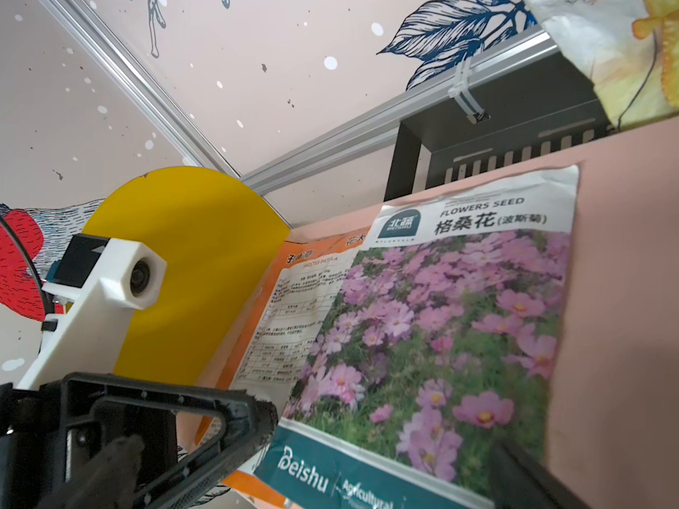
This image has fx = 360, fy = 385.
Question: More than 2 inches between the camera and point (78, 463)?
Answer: Yes

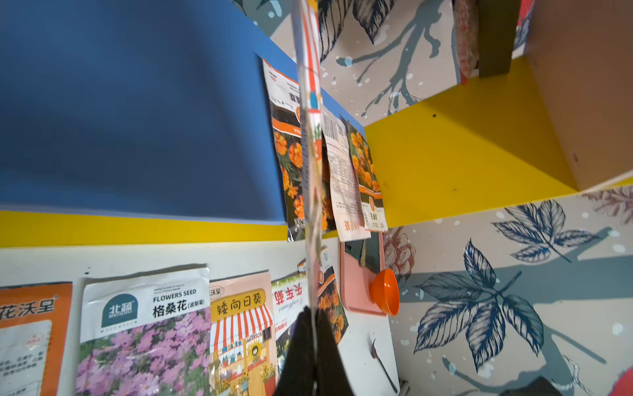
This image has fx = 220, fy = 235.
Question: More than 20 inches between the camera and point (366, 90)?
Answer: Yes

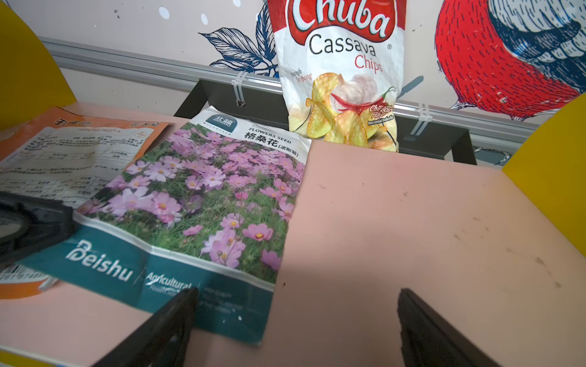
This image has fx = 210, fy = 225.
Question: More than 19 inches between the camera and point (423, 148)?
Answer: No

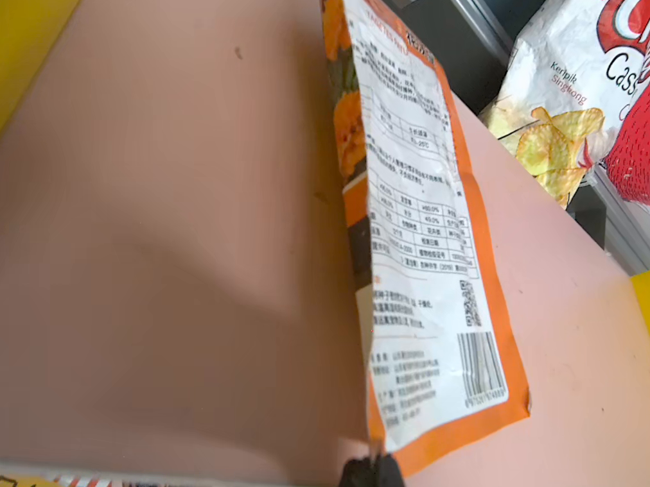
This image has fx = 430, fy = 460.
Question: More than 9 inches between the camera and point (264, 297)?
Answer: No

